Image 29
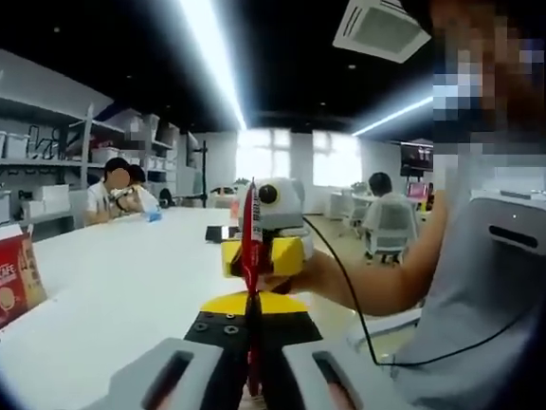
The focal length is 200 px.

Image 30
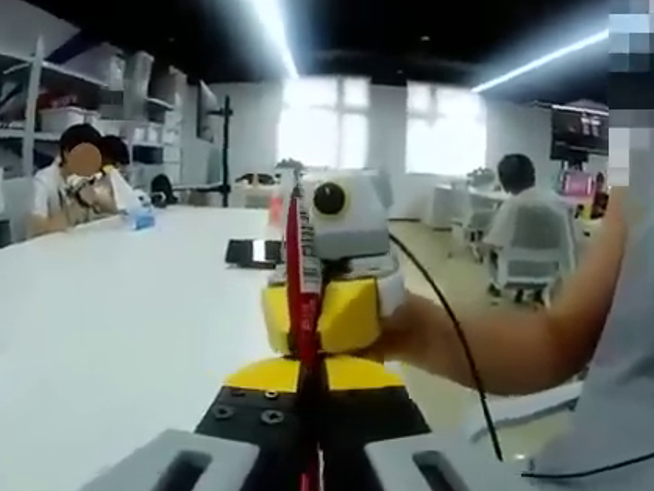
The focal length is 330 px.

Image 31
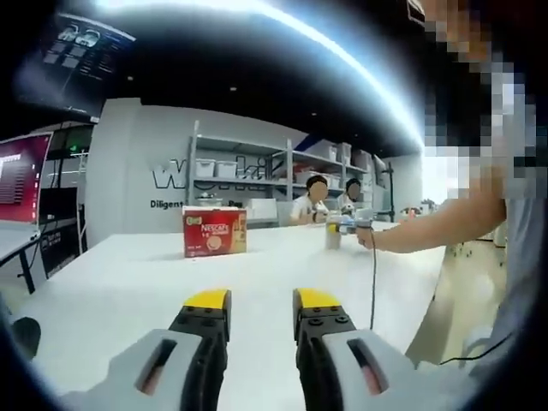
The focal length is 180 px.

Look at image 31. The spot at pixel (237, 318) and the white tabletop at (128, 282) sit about 0.30 m from each other.
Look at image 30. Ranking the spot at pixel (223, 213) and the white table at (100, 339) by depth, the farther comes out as the spot at pixel (223, 213).
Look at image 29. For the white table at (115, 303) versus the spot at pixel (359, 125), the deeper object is the spot at pixel (359, 125).
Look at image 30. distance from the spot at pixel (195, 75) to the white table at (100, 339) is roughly 5.07 m
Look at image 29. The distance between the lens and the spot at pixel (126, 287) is 0.38 m.
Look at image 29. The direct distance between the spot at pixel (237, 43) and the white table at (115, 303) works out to 2.62 m.
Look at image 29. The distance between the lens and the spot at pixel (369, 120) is 4.15 m.
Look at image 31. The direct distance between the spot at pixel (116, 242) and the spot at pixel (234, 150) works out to 2.39 m.
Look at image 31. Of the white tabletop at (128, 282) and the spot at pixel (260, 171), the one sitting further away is the spot at pixel (260, 171).
